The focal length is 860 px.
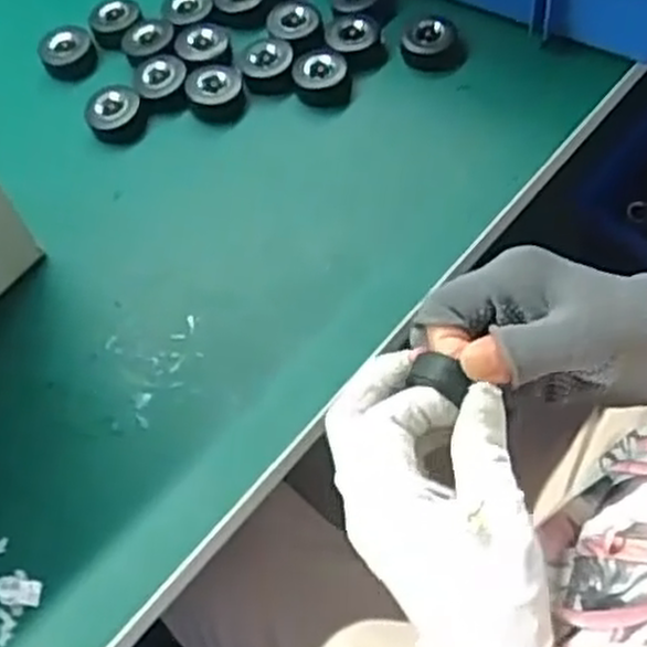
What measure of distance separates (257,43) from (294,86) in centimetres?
4.4

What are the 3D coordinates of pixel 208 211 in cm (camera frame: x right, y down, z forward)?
(-7.2, -7.0, 53.7)

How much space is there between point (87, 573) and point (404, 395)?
7.20 inches

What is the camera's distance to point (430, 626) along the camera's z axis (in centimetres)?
36.6

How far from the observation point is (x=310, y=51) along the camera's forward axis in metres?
0.57

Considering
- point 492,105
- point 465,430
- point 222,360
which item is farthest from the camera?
point 492,105

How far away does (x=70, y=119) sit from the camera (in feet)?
1.83

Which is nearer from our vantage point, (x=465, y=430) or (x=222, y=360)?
(x=465, y=430)

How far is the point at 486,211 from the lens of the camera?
51.1 cm

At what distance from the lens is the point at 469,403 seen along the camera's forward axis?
381 mm

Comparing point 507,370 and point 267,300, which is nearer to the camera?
point 507,370

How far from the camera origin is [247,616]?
0.52 metres

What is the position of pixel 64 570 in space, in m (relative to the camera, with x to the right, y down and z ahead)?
(-0.128, 0.122, 0.436)

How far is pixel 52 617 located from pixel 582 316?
0.29 metres

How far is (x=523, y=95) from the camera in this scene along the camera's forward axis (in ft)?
1.80

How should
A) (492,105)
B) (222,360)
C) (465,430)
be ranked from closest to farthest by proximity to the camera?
(465,430), (222,360), (492,105)

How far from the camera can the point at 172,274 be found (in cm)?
51.8

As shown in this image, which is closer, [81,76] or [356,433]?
[356,433]

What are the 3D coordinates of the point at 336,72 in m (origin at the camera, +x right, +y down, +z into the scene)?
(0.008, -0.165, 0.560)

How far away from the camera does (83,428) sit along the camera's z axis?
0.47m

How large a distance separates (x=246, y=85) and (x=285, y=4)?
8.1cm

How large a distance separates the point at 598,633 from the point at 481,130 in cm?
31.1

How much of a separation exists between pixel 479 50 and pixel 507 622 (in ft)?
1.20
